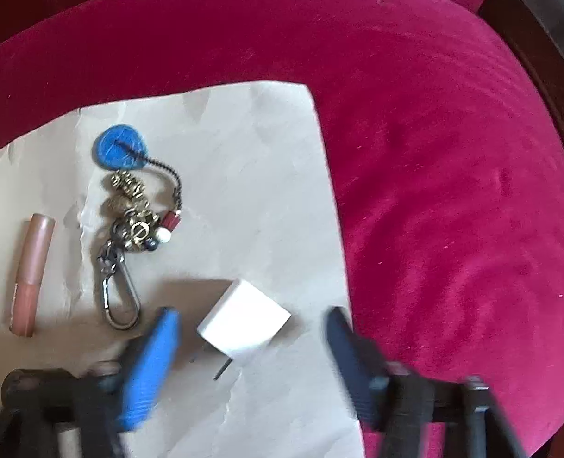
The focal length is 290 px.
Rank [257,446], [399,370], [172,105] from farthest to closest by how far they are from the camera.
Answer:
1. [172,105]
2. [257,446]
3. [399,370]

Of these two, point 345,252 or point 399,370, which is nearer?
point 399,370

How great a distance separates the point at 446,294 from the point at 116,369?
16.4 cm

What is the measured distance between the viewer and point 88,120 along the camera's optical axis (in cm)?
13.3

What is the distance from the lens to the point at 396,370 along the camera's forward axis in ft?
0.248

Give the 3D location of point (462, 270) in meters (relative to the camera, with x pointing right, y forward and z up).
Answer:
(0.110, 0.146, -0.024)

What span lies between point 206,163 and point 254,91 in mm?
52

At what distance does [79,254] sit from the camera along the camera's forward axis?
0.404ft

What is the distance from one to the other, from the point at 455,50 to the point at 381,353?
0.876 feet

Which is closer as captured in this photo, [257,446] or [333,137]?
[257,446]

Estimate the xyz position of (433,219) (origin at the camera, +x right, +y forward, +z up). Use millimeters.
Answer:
(89, 150, 6)

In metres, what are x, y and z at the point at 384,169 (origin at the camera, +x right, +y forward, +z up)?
(0.059, 0.152, 0.034)

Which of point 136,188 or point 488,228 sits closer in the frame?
point 136,188

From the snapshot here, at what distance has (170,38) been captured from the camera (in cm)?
15.7

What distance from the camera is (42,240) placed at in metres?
0.116

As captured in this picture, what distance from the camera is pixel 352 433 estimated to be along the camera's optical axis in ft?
0.386

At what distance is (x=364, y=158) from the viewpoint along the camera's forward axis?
151 mm

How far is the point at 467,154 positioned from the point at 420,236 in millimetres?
80

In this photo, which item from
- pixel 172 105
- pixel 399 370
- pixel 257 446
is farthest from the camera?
pixel 172 105

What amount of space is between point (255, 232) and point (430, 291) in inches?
4.00

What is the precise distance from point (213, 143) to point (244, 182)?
0.091ft

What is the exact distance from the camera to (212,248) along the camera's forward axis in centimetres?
13.2

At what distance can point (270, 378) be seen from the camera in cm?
12.3
